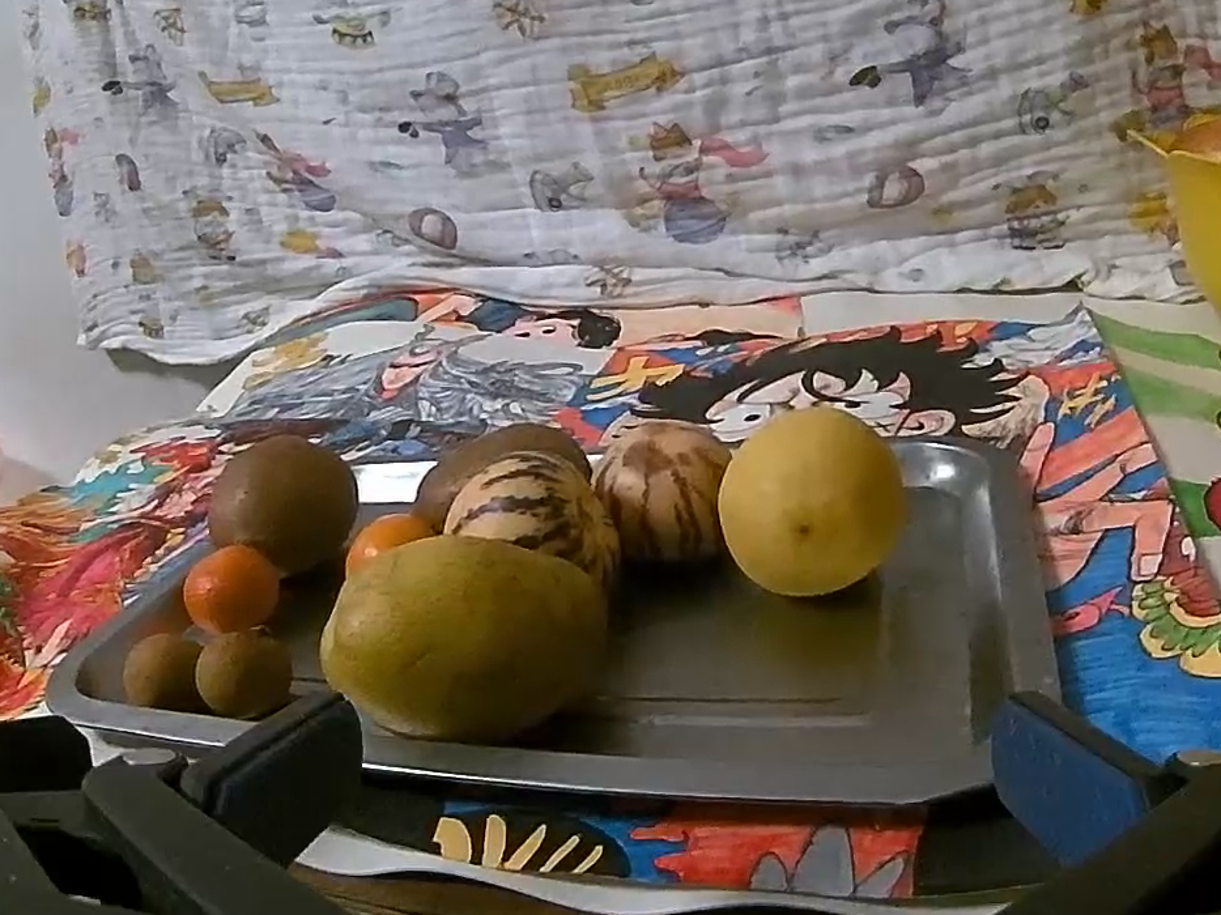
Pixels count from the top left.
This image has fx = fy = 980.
Side to side, the width of the lemon at column 813, row 492 is about 0.056 metres.
The scene depth at the metal tray at column 734, row 693 is 0.256 metres.
